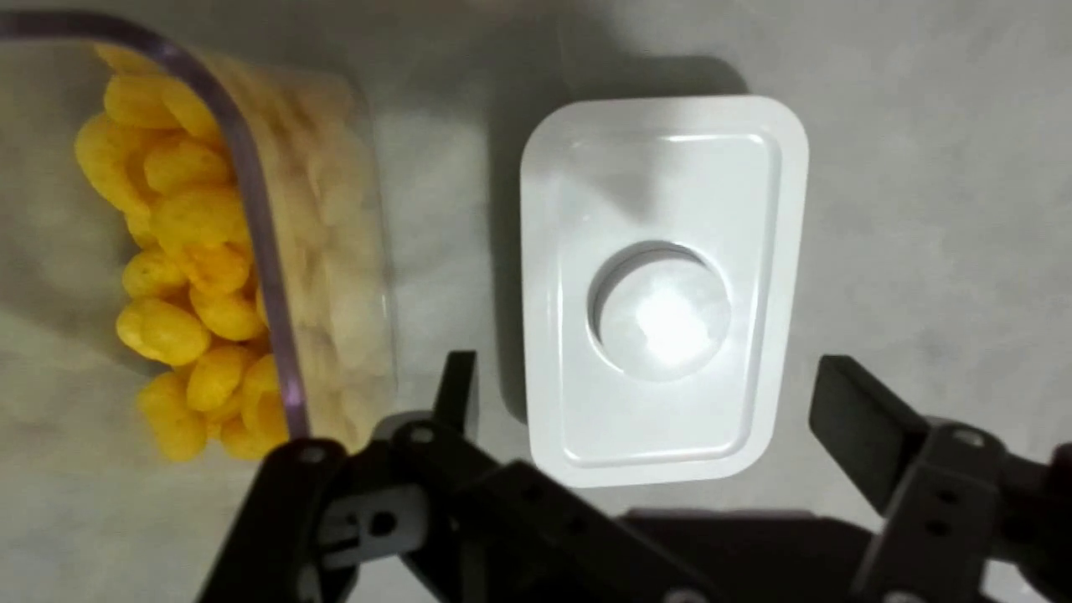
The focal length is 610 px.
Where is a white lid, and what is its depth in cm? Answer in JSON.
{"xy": [664, 178], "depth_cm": 23.4}
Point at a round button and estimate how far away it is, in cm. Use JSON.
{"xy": [660, 312], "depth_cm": 24.2}
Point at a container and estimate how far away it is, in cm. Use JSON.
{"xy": [117, 516], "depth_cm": 29.7}
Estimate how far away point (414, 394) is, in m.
0.282
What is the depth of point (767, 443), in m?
0.281
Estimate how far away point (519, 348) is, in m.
0.277
